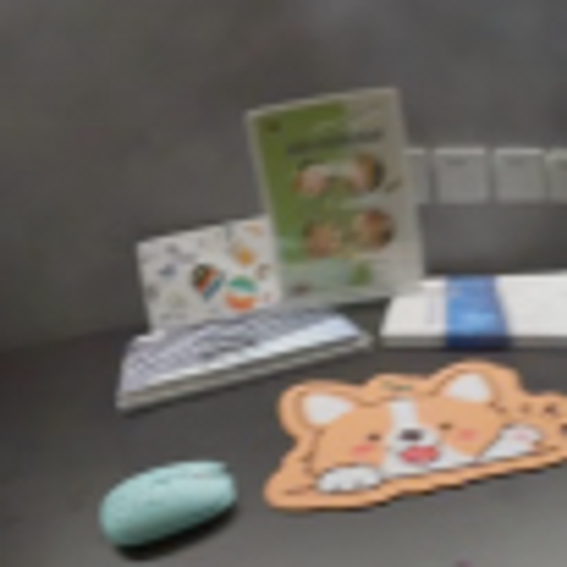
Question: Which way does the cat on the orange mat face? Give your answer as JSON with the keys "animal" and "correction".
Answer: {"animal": "dog", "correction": "The orange mat shows a cartoon dog that looks like a corgi, not a cat, and its face is turned toward the viewer."}

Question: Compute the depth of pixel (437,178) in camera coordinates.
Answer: around 74.0 centimeters

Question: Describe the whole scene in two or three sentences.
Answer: A dark tabletop holds a pale teal computer mouse and an orange mat shaped like a cartoon dog. Behind them are a flat item with a striped top, a white card with colourful pictures, an upright green and white sign or booklet, and a white item with a blue band. The wall behind is grey, with a row of pale square panels on the right.

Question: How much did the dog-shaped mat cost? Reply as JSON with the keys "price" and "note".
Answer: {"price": null, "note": "The photo doesn't show what the mat cost, so I can't tell."}

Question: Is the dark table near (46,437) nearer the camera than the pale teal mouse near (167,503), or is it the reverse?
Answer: the pale teal mouse

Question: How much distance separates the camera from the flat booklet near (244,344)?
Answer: around 61.9 centimeters

